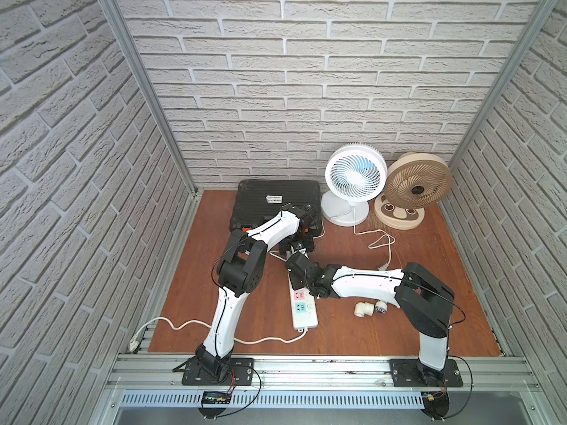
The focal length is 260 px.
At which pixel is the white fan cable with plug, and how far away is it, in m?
(385, 266), 0.937 m
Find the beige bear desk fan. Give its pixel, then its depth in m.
(415, 183), 0.923 m
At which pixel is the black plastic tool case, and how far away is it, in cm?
(254, 201), 108.1 cm
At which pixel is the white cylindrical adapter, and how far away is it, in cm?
(361, 309), 84.7 cm
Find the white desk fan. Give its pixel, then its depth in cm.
(353, 178), 93.4 cm
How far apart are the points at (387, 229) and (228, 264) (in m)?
0.734
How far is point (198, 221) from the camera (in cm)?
111.6
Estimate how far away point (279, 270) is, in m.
0.957
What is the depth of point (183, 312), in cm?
87.2
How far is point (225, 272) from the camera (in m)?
0.597
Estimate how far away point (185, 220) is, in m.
1.166
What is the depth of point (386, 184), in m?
0.934
